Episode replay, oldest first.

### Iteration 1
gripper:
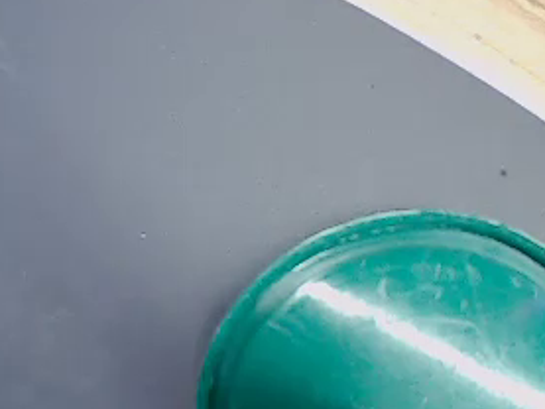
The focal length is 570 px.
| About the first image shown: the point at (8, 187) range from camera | 111mm |

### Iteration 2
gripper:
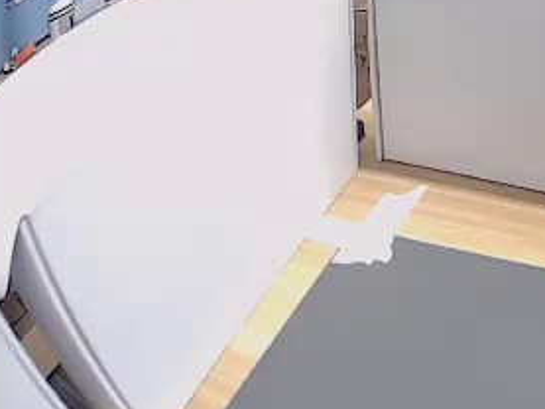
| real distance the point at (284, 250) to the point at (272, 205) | 46mm |
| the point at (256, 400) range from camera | 340mm |
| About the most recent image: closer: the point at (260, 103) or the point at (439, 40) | the point at (260, 103) |
